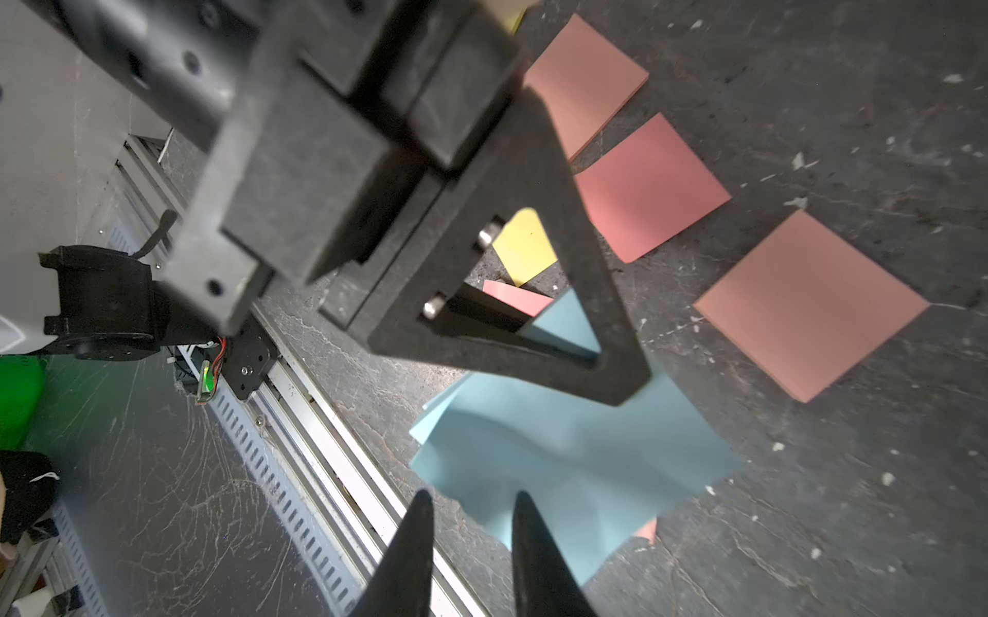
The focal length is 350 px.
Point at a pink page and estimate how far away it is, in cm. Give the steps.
Position in the image: (650, 189)
Endpoints: (614, 148), (679, 232)
Span in pixels = √((679 - 614)² + (232 - 148)²) = 106 px
Actual span ≈ 7.4 cm
Distance from the camera = focal length × actual span / span in pixels = 350 × 7.4 / 106 = 24.4 cm
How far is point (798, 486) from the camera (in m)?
0.215
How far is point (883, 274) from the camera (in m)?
0.199
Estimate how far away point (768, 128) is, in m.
0.225
